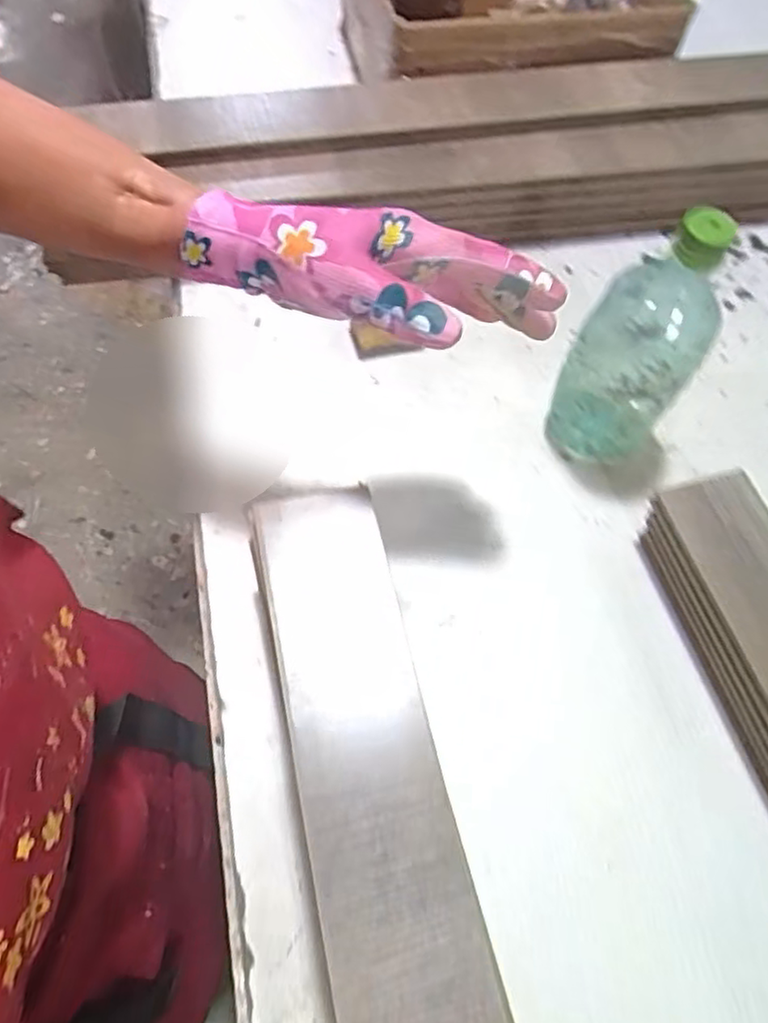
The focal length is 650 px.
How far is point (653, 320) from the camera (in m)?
0.426
